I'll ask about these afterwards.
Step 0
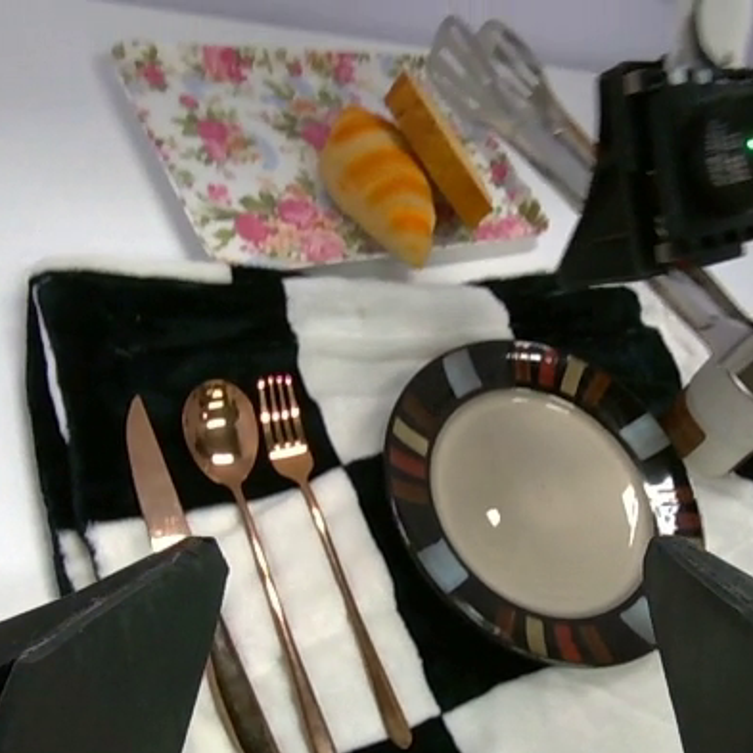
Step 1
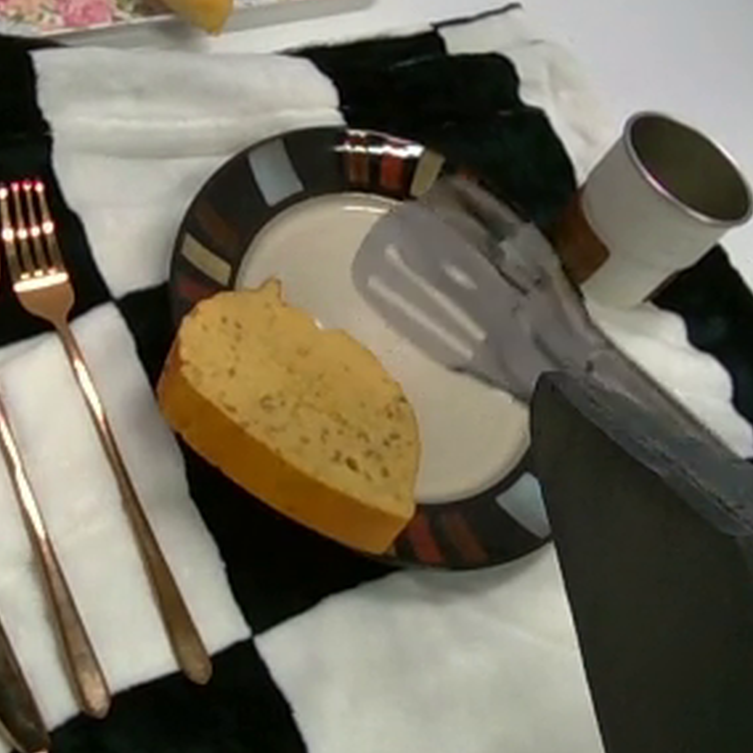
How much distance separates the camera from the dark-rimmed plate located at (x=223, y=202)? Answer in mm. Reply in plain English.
I'd estimate 470 mm.
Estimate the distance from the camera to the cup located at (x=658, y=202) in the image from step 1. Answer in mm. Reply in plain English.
It's roughly 504 mm from the lens.
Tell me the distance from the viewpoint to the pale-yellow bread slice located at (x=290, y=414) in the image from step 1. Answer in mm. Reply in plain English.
Roughly 395 mm.
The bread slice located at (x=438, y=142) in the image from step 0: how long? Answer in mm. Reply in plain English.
Roughly 111 mm at its longest.
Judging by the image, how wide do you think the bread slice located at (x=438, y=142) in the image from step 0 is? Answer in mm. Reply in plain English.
Roughly 34 mm.
